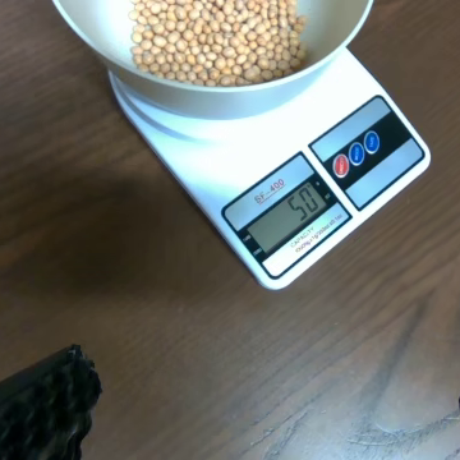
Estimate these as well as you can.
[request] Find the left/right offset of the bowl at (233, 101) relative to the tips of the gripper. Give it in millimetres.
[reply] left by 24 millimetres
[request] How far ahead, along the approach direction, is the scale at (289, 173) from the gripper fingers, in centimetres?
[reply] 18.8 centimetres
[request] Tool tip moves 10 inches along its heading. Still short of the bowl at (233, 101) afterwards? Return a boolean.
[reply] false
